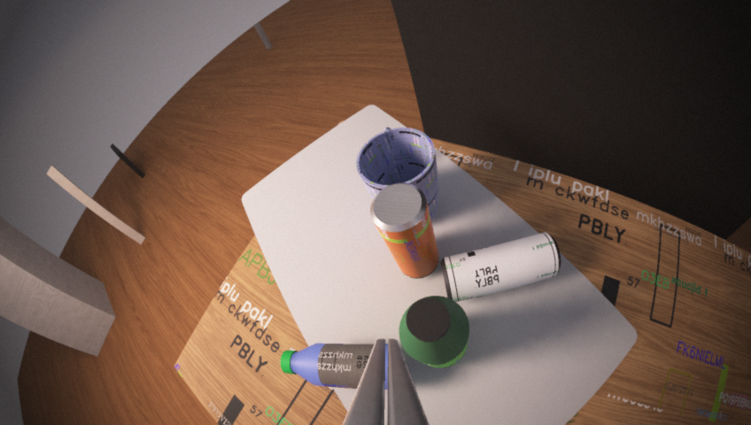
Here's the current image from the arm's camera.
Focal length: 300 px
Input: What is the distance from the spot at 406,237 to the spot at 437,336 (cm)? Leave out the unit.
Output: 10.4
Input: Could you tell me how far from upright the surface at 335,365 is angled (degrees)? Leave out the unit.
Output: 88
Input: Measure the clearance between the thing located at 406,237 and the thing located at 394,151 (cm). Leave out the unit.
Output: 1.2
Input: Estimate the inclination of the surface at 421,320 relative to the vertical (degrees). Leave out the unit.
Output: 90
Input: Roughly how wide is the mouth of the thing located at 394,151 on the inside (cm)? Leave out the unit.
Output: 8.6
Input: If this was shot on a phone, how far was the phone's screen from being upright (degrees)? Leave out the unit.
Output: 54
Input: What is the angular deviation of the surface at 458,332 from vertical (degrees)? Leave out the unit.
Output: 28
